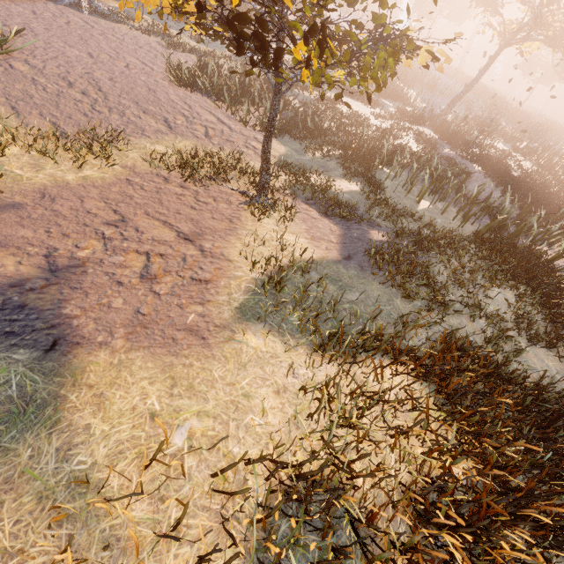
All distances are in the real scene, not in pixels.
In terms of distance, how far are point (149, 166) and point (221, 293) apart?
16.6 ft

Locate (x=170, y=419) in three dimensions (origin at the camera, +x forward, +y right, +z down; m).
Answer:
(2.72, -1.07, 1.33)

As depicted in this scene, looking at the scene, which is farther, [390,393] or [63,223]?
[63,223]

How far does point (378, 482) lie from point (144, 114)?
36.2 feet

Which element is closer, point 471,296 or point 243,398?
point 243,398

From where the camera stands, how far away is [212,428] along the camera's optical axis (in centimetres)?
275

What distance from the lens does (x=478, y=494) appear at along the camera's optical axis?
284cm

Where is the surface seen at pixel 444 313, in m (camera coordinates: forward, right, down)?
(5.78, 3.33, 0.64)

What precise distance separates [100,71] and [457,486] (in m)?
14.1

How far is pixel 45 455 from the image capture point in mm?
2275

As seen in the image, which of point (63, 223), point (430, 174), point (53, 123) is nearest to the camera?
point (63, 223)

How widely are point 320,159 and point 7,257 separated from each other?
9.58m

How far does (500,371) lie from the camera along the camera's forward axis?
5133mm

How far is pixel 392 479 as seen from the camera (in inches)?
113

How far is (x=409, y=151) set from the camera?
1447 cm

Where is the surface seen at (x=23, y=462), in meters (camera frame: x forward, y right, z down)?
(2.21, -2.03, 1.41)

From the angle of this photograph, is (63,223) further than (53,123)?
No

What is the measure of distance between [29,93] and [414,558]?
12.1 meters

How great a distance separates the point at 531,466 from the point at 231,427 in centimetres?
390

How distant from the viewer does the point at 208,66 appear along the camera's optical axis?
13008 millimetres

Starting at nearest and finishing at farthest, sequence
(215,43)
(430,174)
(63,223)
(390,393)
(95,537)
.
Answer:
(95,537) < (390,393) < (63,223) < (430,174) < (215,43)

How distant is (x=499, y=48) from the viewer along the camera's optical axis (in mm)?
19359

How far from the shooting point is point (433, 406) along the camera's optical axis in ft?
12.5
